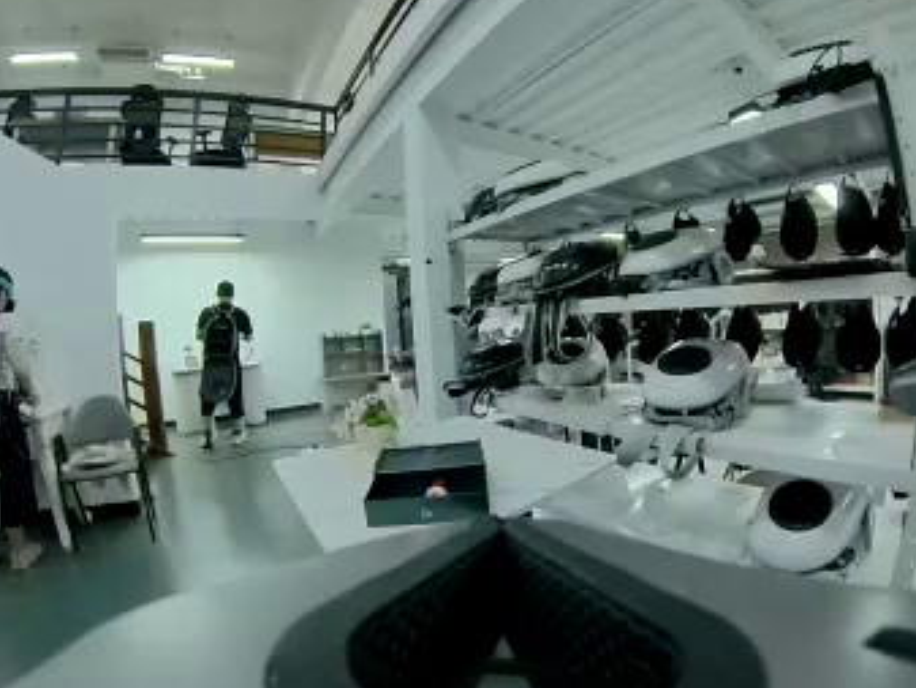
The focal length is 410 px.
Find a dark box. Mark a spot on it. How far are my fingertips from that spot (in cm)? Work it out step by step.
Where the fingertips would meet: pixel (523, 500), depth ≈ 11.0 cm
Dark box: pixel (403, 474), depth ≈ 84.8 cm
Forward = object depth - fingertip depth = 84.8 - 11.0 = 73.8 cm
Right of the fingertips ≈ -20.6 cm
Down from the fingertips ≈ 30.2 cm
Straight-line distance = sqrt(forward^2 + right^2 + down^2) = sqrt(73.8^2 + (-20.6)^2 + 30.2^2) = 82.4 cm
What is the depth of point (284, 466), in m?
1.069
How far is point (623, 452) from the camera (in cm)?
120.9
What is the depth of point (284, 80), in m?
6.578
